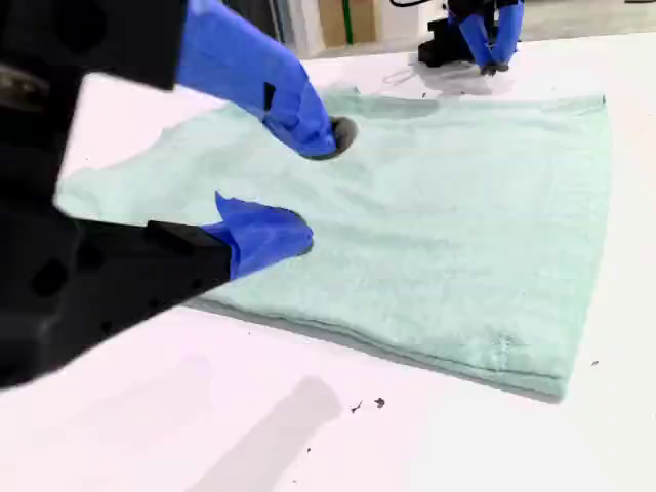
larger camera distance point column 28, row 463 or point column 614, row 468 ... point column 28, row 463
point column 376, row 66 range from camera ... 19 inches
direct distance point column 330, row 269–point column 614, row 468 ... 4 inches
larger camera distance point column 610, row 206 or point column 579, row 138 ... point column 579, row 138
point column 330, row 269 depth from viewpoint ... 7 inches
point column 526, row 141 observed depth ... 10 inches
